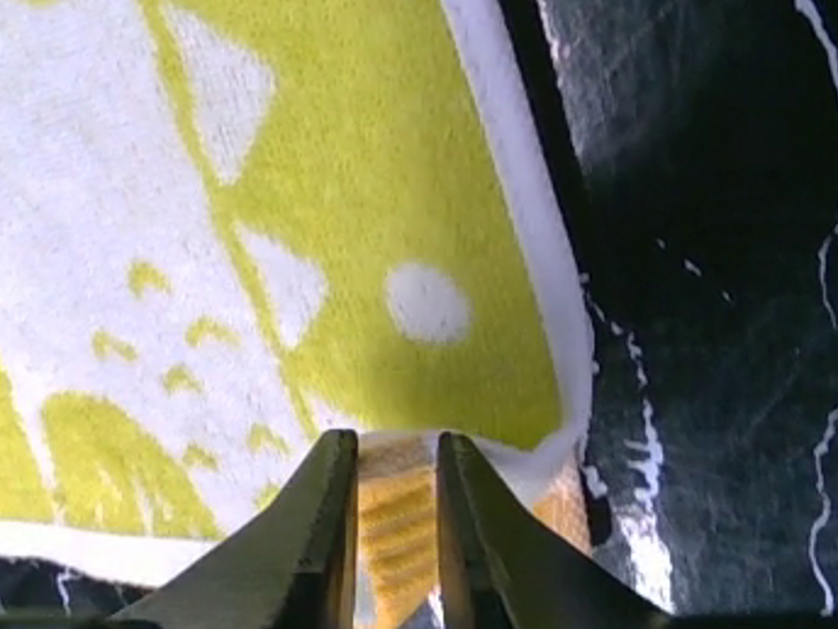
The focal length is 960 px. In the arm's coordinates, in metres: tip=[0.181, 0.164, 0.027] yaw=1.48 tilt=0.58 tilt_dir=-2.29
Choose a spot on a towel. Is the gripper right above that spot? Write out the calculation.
Towel: pixel (81, 157)
Where the gripper would land: (403, 447)
Offset right in the picture ≈ -0.068 m
Offset up in the picture ≈ 0.034 m
Picture right, in the arm's axes = (cos(yaw), sin(yaw)) = (cos(1.48), sin(1.48)) = (0.091, 0.996)
Picture up, in the arm's axes = (-sin(yaw), cos(yaw)) = (-0.996, 0.091)
Move = offset right × picture right + offset up × picture up = -0.068 × (0.091, 0.996) + 0.034 × (-0.996, 0.091) = (-0.040, -0.065) m
New position = tip + move = (0.181, 0.164) + (-0.040, -0.065) = (0.141, 0.099) m
Length of the move = √((-0.040)² + (-0.065)²) = 0.076 m
Lined up (within 0.02 m)? 0.076 ≥ 0.02, so no
